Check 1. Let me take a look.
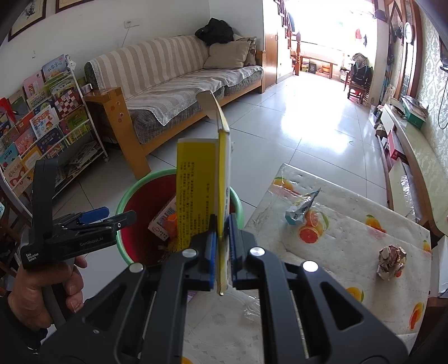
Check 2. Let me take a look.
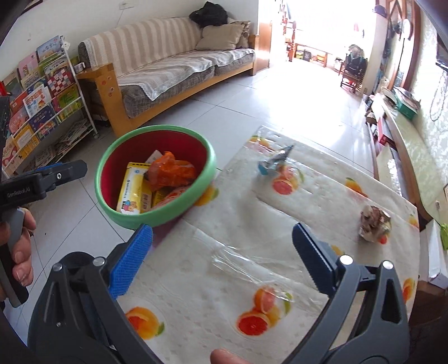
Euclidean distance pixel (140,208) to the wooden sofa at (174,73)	104.7 centimetres
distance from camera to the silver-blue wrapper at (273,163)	29.6 centimetres
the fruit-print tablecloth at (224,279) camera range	20.0 centimetres
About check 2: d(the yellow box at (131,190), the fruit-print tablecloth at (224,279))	23.2 centimetres
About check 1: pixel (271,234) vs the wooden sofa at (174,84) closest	pixel (271,234)
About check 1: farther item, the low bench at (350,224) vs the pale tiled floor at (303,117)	the pale tiled floor
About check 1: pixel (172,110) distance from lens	98.8 centimetres
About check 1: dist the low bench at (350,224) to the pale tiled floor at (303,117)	154.9 centimetres
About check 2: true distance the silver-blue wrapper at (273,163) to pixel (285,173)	4.5 centimetres
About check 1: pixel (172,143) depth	130.3 centimetres
